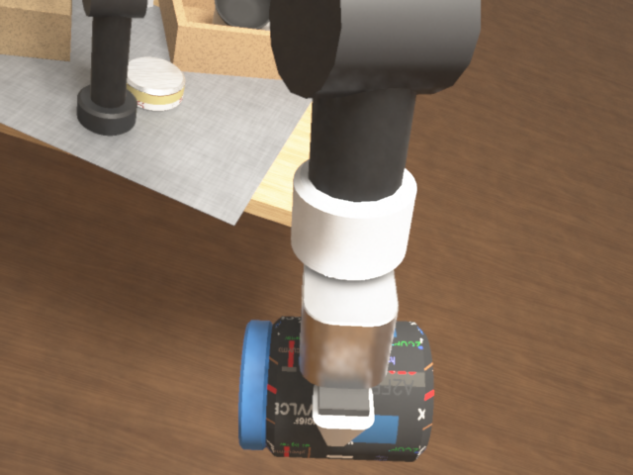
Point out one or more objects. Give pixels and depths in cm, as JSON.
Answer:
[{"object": "can", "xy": [155, 83], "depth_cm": 85.8}]

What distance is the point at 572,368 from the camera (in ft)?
5.470

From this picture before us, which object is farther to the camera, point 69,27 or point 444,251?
point 444,251

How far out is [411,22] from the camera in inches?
8.75

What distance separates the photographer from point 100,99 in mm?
789

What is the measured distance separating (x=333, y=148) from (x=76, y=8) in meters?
0.881

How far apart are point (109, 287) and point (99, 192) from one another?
0.304 meters

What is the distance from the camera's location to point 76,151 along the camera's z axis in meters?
0.781

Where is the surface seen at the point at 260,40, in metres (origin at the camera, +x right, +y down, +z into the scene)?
(-0.083, -0.294, 0.948)

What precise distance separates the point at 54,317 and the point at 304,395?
1.157 m

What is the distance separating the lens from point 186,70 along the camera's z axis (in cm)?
95.5

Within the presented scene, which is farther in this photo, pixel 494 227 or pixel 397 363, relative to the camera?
pixel 494 227

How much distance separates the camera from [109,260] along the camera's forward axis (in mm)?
1488

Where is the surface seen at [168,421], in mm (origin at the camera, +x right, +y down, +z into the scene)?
(-295, 365, 1268)

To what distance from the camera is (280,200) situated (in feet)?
2.705

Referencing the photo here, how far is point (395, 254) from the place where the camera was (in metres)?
0.291

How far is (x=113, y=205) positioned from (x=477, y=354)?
99.4cm

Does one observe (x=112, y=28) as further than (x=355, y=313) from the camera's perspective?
Yes
